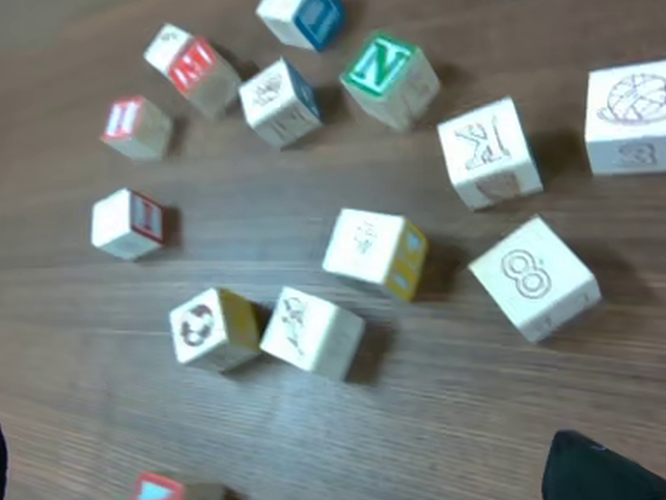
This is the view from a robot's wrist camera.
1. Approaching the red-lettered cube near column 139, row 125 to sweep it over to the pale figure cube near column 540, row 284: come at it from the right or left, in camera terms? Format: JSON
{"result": "left"}
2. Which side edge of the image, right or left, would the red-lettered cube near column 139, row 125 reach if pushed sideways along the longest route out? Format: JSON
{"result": "right"}
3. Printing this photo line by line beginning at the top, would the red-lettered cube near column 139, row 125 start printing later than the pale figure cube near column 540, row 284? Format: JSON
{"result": "no"}
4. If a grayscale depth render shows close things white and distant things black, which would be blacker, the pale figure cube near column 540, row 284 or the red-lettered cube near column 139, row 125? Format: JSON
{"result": "the red-lettered cube"}
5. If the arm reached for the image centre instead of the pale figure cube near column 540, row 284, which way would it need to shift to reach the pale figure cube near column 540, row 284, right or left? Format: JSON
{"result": "right"}
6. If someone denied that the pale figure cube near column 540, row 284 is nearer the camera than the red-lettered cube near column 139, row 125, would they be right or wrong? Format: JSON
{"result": "wrong"}
